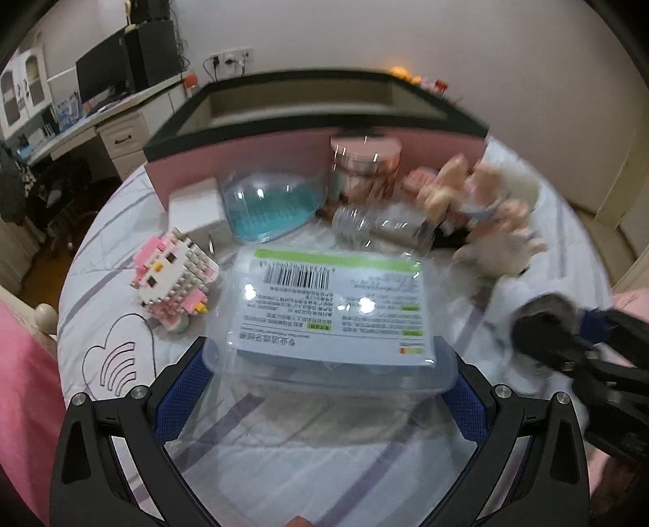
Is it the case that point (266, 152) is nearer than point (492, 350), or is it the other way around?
point (492, 350)

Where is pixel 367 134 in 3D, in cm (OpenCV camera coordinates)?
(3.1, -8.5, 14.3)

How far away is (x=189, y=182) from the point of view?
15.9 centimetres

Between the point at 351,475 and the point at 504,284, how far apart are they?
0.372 ft

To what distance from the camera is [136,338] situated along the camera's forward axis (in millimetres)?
104

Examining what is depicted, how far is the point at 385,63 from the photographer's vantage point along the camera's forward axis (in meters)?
0.949

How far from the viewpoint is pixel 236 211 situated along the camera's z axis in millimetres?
152

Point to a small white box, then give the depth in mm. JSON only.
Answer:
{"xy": [199, 211], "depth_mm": 139}

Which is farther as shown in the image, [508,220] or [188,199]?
[188,199]

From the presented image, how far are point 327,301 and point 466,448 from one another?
93 mm

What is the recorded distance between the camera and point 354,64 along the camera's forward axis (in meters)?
0.975

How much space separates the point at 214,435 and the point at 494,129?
1847mm

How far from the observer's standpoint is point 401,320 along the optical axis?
0.275 ft

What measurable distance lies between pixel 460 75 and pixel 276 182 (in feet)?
4.954

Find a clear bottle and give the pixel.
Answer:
(381,227)

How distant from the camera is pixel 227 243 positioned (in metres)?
0.147

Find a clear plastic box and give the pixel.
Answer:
(337, 320)

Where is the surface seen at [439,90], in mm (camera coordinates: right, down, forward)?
(661, -960, 994)

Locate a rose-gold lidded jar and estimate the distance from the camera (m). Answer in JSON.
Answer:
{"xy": [365, 166], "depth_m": 0.130}

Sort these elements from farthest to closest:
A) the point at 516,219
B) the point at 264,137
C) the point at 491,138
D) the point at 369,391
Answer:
the point at 491,138 → the point at 264,137 → the point at 516,219 → the point at 369,391

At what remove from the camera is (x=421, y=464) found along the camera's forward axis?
7.3cm
